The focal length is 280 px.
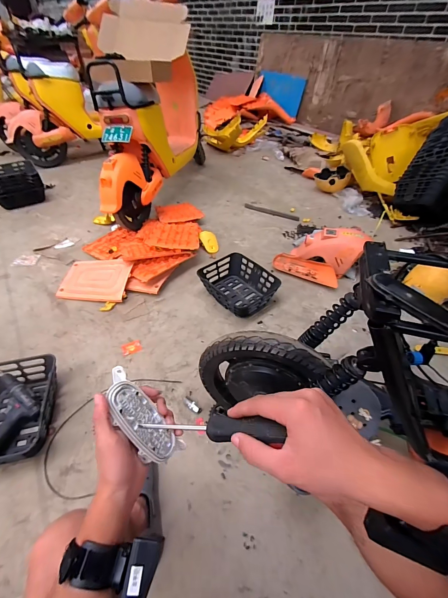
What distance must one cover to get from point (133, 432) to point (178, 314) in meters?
0.892

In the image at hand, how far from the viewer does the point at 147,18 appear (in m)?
1.561

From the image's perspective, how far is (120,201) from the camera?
1461 millimetres

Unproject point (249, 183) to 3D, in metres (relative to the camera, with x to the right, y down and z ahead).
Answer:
(0.204, -0.933, 2.253)

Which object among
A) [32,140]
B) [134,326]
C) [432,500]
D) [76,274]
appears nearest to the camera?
[432,500]

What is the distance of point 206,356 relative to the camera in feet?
2.428

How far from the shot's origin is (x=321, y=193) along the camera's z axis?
7.086ft

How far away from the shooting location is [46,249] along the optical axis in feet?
5.103

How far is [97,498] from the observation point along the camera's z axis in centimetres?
31.9

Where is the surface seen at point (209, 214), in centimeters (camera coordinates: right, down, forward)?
(-10.3, -59.2, 194.7)

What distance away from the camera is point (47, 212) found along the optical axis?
74.80 inches

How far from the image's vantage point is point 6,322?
1.212 m

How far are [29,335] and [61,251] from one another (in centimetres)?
57.4

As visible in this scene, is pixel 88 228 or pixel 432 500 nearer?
pixel 432 500

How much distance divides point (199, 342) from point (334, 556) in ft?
2.386

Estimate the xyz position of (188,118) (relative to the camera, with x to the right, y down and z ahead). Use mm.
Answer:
(-257, -1323, 2035)

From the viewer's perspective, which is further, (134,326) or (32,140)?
(32,140)

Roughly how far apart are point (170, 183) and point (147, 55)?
0.821 metres

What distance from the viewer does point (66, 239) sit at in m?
1.631

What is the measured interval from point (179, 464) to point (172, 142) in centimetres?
205.2

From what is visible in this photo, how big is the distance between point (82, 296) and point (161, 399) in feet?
3.477

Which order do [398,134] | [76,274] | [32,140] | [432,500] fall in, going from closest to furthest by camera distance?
[432,500] → [76,274] → [398,134] → [32,140]

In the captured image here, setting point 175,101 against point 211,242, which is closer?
point 211,242
